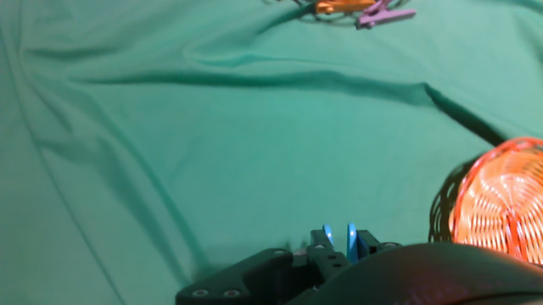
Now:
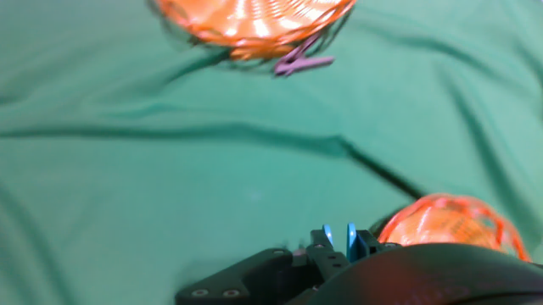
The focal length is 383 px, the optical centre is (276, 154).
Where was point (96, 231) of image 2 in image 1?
[198, 169]
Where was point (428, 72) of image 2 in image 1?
[508, 24]
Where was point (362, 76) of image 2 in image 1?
[443, 27]
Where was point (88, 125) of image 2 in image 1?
[191, 72]
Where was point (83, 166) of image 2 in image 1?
[185, 111]
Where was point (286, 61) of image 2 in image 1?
[369, 13]
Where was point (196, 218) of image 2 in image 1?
[286, 159]
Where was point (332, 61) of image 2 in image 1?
[413, 13]
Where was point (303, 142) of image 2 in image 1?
[387, 90]
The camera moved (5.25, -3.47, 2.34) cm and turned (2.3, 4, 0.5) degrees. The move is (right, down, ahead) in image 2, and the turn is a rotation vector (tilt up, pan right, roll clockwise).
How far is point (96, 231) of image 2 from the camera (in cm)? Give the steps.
Match in image 1: (198, 169)
Lens distortion: small
Corrected for the turn = (198, 169) rotated by (-2.3, -4, -0.5) degrees = (170, 186)
Shift in x = 170 - 96 = 74 px
Pixels from centre = 170 - 276 = -106 px
Depth = (focal length * move right - pixels from centre * move ahead) / shift = (383 * 5.25 - (-106) * 2.34) / 74 = (2010.75 - (-248.04)) / 74 = 2258.79 / 74 = 30.5 cm
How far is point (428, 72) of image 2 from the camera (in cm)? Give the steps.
Match in image 1: (508, 24)
Lens distortion: small
Corrected for the turn = (508, 24) rotated by (-2.3, -4, -0.5) degrees = (469, 44)
Shift in x = 469 - 428 = 41 px
Pixels from centre = 469 - 276 = 193 px
Depth = (focal length * move right - pixels from centre * move ahead) / shift = (383 * 5.25 - 193 * 2.34) / 41 = (2010.75 - 451.62) / 41 = 1559.13 / 41 = 38.0 cm
